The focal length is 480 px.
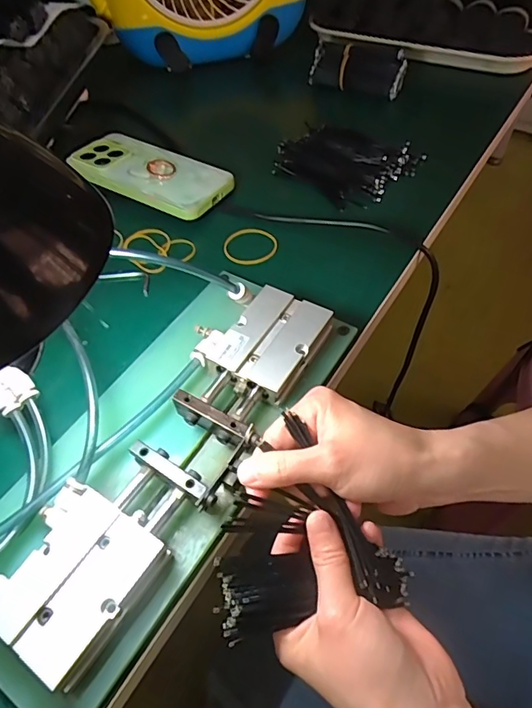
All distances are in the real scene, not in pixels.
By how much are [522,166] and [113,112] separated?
1527 mm

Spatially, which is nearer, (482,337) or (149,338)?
(149,338)

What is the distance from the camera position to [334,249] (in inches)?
15.83

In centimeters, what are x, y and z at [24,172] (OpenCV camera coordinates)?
(-8.8, -6.6, 17.7)

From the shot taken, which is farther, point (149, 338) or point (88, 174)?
point (88, 174)

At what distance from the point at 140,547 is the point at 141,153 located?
376 millimetres

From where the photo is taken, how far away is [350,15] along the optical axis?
1.988ft

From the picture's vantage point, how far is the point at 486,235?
4.800ft

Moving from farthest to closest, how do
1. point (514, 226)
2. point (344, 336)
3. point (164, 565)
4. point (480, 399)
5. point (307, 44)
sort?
point (514, 226) > point (480, 399) > point (307, 44) > point (344, 336) > point (164, 565)

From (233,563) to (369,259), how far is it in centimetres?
24.9

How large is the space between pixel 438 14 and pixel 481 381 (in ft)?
3.120

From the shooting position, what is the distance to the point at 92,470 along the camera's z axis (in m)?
0.277

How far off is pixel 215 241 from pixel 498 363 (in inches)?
44.35

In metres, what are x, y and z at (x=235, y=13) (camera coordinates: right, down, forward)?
(-0.036, -0.404, 0.574)

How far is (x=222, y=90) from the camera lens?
0.646 metres

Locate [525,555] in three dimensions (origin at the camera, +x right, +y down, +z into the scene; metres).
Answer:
(0.238, 0.185, 0.445)

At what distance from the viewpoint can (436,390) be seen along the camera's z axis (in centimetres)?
122.7

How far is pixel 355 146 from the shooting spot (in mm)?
476

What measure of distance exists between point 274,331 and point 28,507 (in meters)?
0.178

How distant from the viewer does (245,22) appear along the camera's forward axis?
1.898 feet

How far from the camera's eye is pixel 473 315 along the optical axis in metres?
1.343

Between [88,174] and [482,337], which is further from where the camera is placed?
[482,337]

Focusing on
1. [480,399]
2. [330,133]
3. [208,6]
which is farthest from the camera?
[480,399]
